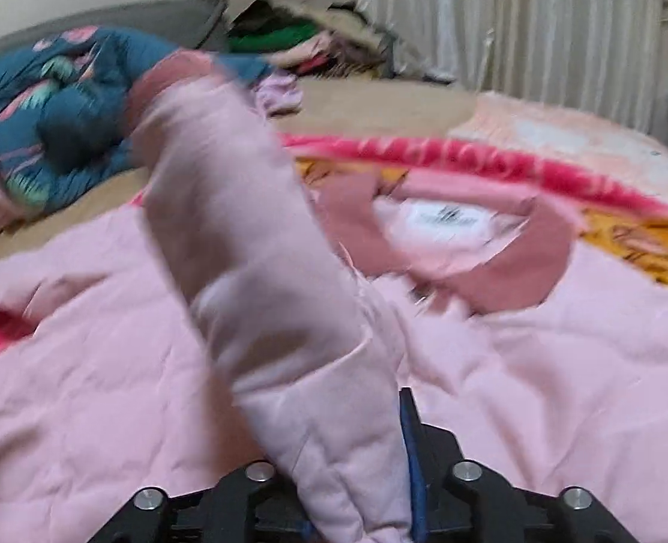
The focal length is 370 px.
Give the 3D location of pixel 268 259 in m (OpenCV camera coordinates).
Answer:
(-0.015, -0.003, 0.086)

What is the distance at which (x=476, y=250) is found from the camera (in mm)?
283

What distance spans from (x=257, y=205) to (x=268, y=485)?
0.07 metres

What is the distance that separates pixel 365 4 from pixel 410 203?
8.193 feet

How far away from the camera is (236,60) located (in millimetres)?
789

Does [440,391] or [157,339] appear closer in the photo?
[440,391]

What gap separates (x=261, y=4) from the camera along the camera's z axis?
175.9cm

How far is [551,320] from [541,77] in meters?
2.48

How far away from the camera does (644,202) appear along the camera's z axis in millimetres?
355

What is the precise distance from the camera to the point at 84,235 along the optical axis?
0.33m

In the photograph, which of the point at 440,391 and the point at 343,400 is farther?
the point at 440,391

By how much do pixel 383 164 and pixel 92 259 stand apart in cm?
38.5

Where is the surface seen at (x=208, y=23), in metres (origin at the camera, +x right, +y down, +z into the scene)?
(-0.707, -1.377, 1.612)

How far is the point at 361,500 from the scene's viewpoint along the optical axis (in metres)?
0.07

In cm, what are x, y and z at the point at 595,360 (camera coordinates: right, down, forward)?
(15.7, 5.0, 17.6)

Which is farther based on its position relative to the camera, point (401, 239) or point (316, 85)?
point (316, 85)

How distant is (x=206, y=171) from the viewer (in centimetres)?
8.9

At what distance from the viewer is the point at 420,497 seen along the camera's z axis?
0.07m

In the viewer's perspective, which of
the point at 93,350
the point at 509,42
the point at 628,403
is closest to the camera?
the point at 628,403

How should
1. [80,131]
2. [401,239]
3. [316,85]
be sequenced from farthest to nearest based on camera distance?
[316,85], [80,131], [401,239]

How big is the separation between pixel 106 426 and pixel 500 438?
21.0cm

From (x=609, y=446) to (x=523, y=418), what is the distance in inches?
2.03

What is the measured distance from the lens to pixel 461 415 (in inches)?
6.25
